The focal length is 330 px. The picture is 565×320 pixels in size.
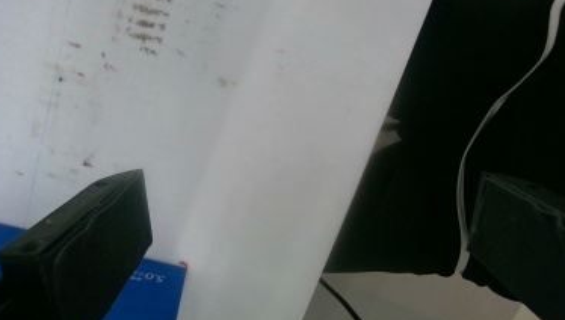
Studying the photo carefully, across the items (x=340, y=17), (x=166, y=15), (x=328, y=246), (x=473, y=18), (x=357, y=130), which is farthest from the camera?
(x=473, y=18)

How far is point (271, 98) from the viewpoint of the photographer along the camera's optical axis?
31.0cm

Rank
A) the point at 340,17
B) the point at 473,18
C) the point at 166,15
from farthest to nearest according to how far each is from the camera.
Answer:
the point at 473,18 → the point at 340,17 → the point at 166,15

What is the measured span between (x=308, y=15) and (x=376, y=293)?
103.0cm

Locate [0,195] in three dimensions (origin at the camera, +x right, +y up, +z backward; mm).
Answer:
(-256, -32, -290)

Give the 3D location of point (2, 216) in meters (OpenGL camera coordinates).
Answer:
(-0.258, -0.052, -0.294)

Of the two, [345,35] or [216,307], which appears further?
[216,307]

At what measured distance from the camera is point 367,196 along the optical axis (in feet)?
1.595

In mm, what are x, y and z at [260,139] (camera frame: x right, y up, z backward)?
(-21, 20, -317)

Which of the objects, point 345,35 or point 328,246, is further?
point 328,246

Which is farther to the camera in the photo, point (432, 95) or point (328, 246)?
point (432, 95)

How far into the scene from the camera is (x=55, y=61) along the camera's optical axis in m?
0.272

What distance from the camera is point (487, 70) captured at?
1.374 ft

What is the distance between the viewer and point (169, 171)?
31.0cm

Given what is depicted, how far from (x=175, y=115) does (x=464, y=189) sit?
1.287 ft

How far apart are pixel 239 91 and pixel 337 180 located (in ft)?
0.437

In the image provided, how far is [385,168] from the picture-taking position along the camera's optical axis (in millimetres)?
482

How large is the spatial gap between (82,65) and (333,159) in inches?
9.61

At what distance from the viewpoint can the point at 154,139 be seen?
11.84 inches

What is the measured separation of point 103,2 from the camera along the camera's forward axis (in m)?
0.268

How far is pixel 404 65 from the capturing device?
1.059 feet

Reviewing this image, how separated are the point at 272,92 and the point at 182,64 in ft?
0.280

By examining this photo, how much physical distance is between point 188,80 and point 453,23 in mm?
349
